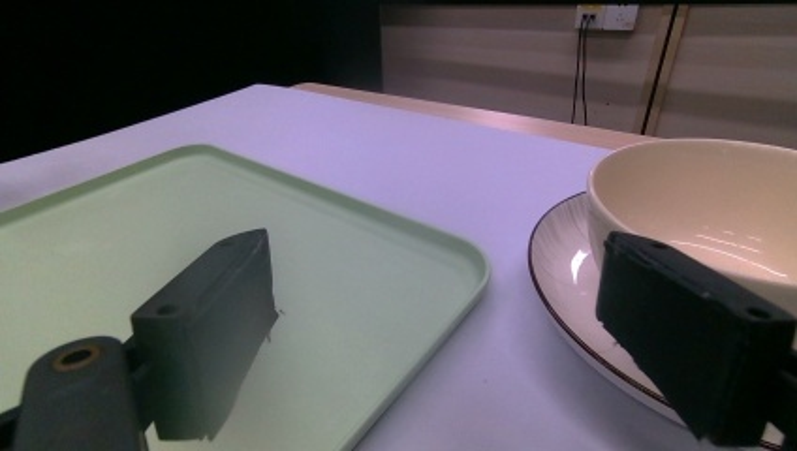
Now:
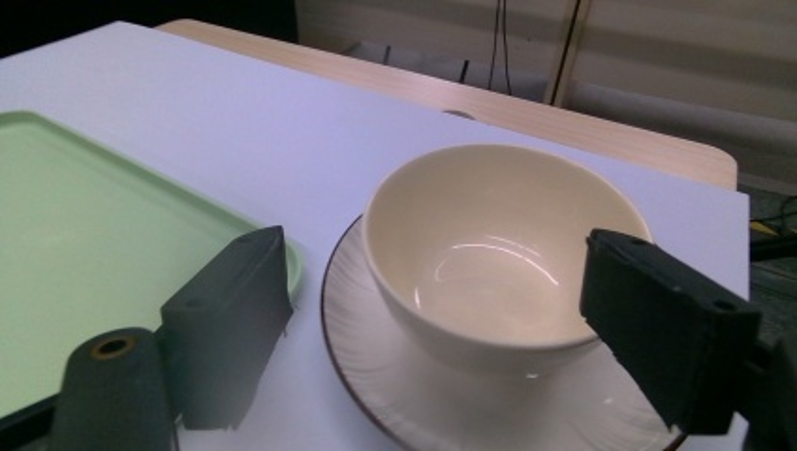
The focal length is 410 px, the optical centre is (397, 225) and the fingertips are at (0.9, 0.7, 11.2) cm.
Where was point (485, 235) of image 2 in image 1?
[688, 233]
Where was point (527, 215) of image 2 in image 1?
[735, 210]
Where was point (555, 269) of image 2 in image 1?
[780, 262]
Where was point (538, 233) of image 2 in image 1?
[750, 228]
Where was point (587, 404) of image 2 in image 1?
out of view
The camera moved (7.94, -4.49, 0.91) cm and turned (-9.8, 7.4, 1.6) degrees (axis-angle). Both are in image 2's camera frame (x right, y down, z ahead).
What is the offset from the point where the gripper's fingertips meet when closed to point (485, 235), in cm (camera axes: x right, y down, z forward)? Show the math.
In image 1: (688, 233)
Lens distortion: small
With the camera's turn undone = (688, 233) rotated by (9.8, -7.4, -1.6) degrees = (617, 157)
Disparity in x = 617 - 485 = 132 px
Pixels from centre = 617 - 397 = 220 px
Depth = (focal length * move right - pixels from centre * move ahead) / disparity = (410 * 7.94 - 220 * 0.91) / 132 = (3255.4 - 200.2) / 132 = 3055.2 / 132 = 23.1 cm
Right of the camera = (x - centre x) * depth / focal length = (485 - 397) * 23.1 / 410 = 5.0 cm
Down from the camera = (y - centre y) * depth / focal length = (235 - 225) * 23.1 / 410 = 0.6 cm
From the fingertips = (right, down, depth) - fingertips = (5.0, 0.6, 23.1) - (0.9, 0.7, 11.2) = (4.1, -0.1, 11.9) cm
Would the fingertips close on that exact spot? no
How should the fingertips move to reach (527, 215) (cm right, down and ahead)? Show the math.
In image 1: (735, 210)
Lens distortion: small
With the camera's turn undone = (735, 210) rotated by (9.8, -7.4, -1.6) degrees = (659, 135)
Disparity in x = 659 - 527 = 132 px
Pixels from centre = 659 - 397 = 262 px
Depth = (focal length * move right - pixels from centre * move ahead) / disparity = (410 * 7.94 - 262 * 0.91) / 132 = (3255.4 - 238.42) / 132 = 3016.98 / 132 = 22.9 cm
Right of the camera = (x - centre x) * depth / focal length = (527 - 397) * 22.9 / 410 = 7.3 cm
Down from the camera = (y - centre y) * depth / focal length = (215 - 225) * 22.9 / 410 = -0.6 cm
From the fingertips = (right, down, depth) - fingertips = (7.3, -0.6, 22.9) - (0.9, 0.7, 11.2) = (6.4, -1.3, 11.7) cm
Would the fingertips close on that exact spot? no
